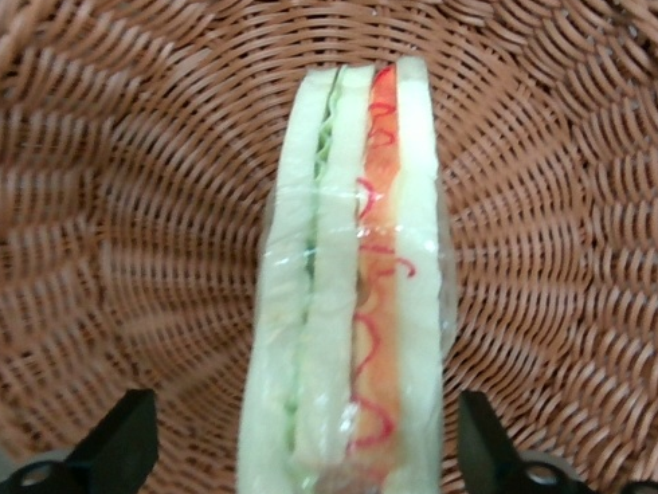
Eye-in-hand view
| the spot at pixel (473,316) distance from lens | 229mm |
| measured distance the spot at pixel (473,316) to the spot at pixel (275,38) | 145mm |
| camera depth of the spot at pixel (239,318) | 237mm |
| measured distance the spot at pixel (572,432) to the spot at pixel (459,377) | 51mm |
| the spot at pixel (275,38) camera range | 211mm |
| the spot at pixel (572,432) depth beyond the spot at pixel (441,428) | 87mm |
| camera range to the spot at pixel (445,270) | 144mm |
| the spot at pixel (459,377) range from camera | 236mm |
